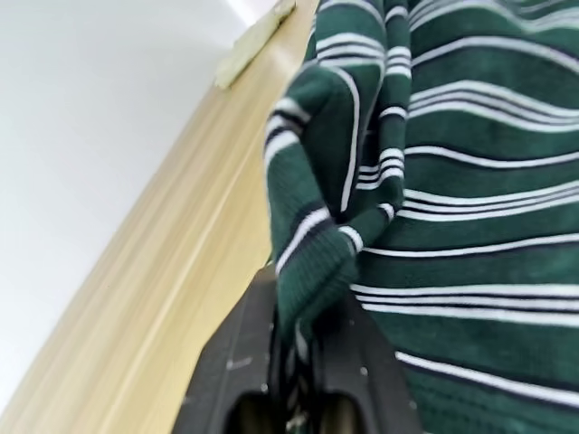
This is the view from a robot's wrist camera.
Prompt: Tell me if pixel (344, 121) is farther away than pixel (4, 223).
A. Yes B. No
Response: B. No

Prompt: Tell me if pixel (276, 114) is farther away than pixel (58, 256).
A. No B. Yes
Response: A. No

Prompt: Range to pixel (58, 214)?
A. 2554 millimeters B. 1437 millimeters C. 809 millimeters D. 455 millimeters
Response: D. 455 millimeters

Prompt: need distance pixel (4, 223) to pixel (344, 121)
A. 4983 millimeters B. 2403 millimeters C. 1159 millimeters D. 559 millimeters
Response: D. 559 millimeters

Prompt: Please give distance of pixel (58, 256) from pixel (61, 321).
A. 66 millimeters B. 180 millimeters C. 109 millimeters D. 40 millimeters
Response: C. 109 millimeters

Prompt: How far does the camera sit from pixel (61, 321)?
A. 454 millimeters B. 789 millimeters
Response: A. 454 millimeters

